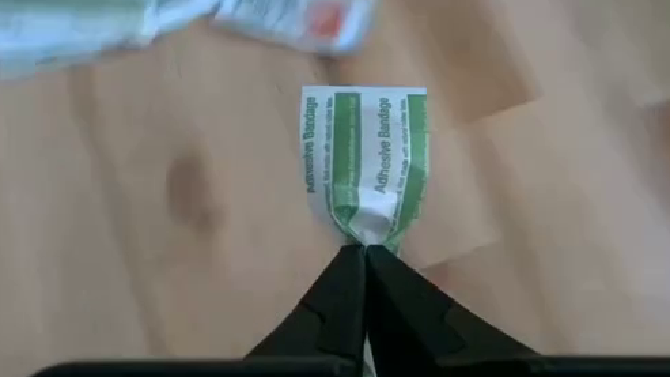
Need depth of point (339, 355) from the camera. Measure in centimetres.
5.7
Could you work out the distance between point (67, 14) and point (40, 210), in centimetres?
8.0
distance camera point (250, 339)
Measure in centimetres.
15.8
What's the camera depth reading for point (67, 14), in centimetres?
17.5
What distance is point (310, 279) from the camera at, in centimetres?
16.5
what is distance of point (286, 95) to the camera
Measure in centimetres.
18.1
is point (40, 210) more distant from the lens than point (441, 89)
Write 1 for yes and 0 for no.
0
